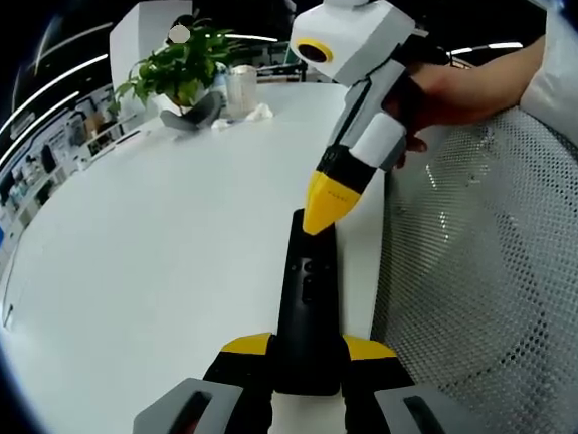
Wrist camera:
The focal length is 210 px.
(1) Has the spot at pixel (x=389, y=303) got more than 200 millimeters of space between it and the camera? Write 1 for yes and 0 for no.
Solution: 0
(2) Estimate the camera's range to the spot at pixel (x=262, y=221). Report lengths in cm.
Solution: 20.5 centimeters
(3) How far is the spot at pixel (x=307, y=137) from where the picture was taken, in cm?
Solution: 36.6 centimeters
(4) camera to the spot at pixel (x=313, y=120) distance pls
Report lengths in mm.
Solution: 452 millimeters
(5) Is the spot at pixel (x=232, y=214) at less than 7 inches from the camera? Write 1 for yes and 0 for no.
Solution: 0
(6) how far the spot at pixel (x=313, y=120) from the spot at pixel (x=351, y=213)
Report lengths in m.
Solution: 0.333 meters
